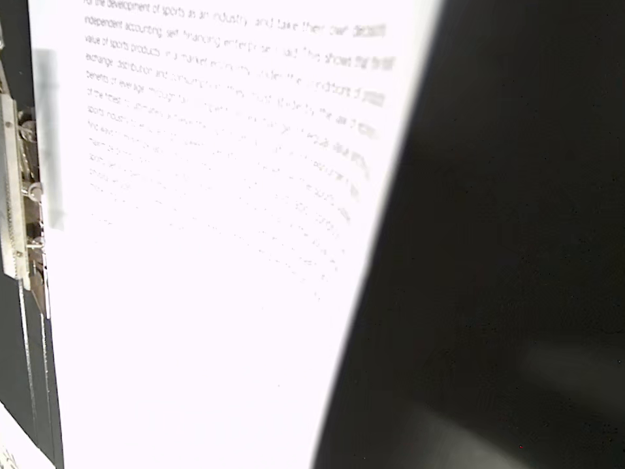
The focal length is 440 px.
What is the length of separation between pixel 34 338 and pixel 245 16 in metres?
0.21

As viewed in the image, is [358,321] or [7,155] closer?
[358,321]

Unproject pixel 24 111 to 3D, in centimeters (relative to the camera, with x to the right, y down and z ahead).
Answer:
(-12.5, -5.0, 18.9)

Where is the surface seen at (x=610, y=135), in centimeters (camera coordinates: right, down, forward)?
(5.1, -1.6, 8.1)

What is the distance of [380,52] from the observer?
0.10 metres

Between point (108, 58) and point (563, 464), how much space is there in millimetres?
168

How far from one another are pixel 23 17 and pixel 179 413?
0.16 m

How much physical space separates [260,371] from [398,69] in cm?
8.9

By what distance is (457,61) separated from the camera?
92 mm

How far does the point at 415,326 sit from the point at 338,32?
0.215ft

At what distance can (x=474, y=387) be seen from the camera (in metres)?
0.10

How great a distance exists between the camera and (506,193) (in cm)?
9.1

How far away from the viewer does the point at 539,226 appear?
89mm

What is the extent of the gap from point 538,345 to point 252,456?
3.89 inches

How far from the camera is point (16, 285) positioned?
0.23 meters

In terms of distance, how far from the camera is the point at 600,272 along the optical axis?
85mm

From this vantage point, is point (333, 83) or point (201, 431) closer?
point (333, 83)

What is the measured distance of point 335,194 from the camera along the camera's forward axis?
110 mm

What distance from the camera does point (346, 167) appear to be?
108 mm

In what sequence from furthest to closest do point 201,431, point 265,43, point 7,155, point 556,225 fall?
point 7,155, point 201,431, point 265,43, point 556,225

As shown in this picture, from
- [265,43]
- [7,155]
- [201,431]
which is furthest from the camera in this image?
[7,155]

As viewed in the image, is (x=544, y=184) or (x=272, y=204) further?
(x=272, y=204)

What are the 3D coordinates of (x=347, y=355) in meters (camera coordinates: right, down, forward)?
(0.009, 0.031, 0.118)
